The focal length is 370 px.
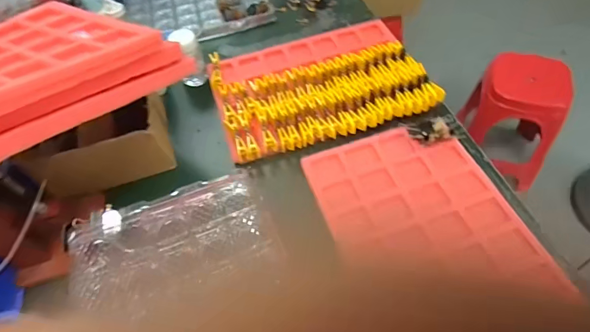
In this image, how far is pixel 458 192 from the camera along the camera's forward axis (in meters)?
0.731

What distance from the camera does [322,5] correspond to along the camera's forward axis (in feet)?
3.813

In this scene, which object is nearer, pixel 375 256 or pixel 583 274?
pixel 375 256

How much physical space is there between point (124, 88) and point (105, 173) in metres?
0.278

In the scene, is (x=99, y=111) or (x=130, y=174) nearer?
(x=99, y=111)

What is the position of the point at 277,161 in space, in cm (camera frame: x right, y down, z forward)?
(-4.0, -0.9, 84.2)

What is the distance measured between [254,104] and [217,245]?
360 mm

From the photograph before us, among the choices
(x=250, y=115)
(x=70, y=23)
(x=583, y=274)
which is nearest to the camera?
(x=70, y=23)

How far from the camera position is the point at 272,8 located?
112.9 cm

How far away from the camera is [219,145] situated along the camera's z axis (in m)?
0.874

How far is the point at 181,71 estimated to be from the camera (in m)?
0.681

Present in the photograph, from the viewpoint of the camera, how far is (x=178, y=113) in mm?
929

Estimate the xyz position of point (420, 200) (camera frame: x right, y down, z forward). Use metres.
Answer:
(0.248, 0.068, 0.734)

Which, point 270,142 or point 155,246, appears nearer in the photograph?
point 155,246

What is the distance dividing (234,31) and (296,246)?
2.226 ft

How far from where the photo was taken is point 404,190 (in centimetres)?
74.6

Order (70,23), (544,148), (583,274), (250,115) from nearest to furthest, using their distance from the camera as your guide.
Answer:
(70,23) → (250,115) → (583,274) → (544,148)

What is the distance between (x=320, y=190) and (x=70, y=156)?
485 mm

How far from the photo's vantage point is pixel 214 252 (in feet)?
2.017

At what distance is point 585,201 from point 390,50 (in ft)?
4.498

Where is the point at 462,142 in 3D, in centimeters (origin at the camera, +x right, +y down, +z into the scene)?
(35.7, -4.9, 79.6)

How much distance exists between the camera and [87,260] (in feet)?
1.884

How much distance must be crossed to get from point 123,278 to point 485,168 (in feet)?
2.370
